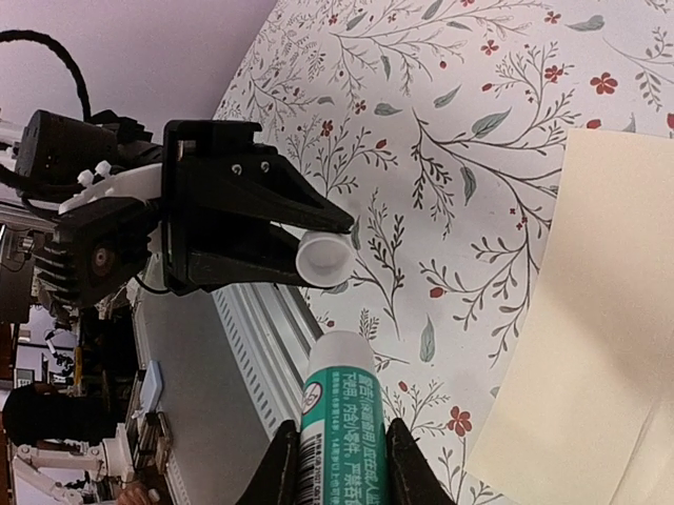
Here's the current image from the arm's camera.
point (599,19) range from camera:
15.8 centimetres
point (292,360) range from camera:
33.0 centimetres
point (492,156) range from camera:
21.4 centimetres
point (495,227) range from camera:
20.7 centimetres
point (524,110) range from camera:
19.9 centimetres
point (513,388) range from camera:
17.9 centimetres
